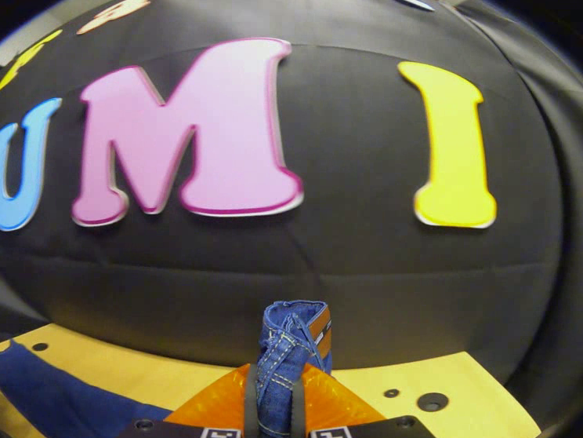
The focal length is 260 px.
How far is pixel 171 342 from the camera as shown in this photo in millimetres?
461

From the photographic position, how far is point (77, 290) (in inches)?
17.44

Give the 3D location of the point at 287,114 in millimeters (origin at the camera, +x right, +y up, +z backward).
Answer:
(-4, 197, -388)

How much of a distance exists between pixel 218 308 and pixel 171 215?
0.22 meters

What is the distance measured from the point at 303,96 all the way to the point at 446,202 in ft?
1.08

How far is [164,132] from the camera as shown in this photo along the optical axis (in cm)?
38.1

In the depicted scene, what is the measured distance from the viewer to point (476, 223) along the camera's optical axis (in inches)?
16.43

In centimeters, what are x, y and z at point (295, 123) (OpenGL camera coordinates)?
(1.0, 18.0, -39.1)

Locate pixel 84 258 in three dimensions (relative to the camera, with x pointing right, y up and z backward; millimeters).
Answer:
(-480, -88, -432)

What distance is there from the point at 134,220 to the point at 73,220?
0.610 feet

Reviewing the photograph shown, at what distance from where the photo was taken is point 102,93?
353 mm

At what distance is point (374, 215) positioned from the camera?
1.376 feet

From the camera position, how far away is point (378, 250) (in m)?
0.43

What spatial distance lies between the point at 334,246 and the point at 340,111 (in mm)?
265

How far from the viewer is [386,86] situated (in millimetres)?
385

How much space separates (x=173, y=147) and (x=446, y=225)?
0.52 meters

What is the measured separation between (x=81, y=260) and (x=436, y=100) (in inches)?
33.88

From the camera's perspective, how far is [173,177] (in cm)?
39.7
